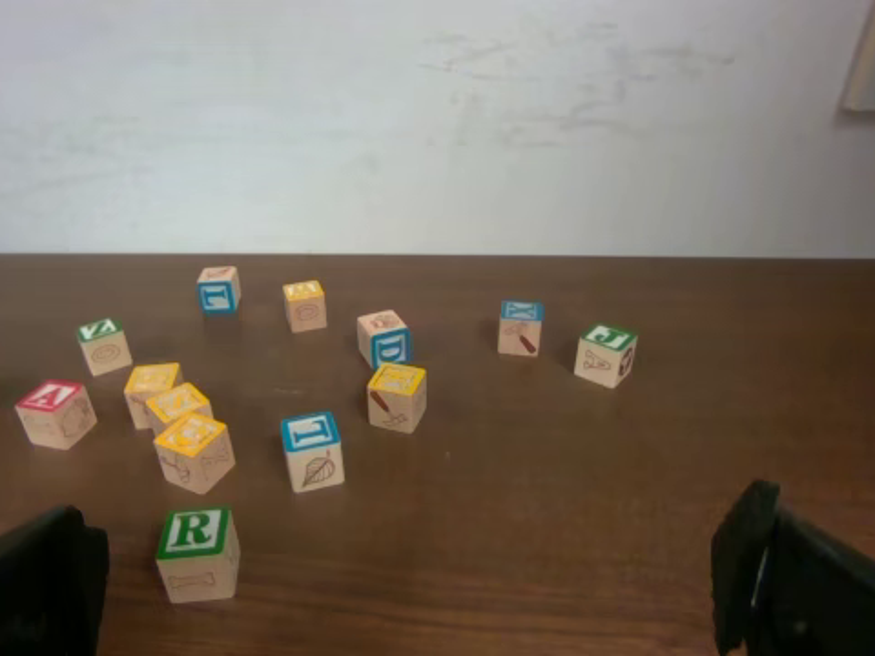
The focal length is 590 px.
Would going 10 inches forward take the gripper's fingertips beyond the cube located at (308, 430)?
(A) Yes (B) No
(A) Yes
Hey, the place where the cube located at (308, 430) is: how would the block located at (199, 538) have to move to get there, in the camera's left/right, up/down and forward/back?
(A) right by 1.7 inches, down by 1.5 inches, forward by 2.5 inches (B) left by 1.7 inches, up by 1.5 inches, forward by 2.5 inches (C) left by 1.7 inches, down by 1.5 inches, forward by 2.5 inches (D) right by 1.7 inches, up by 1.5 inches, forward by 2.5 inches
(D) right by 1.7 inches, up by 1.5 inches, forward by 2.5 inches
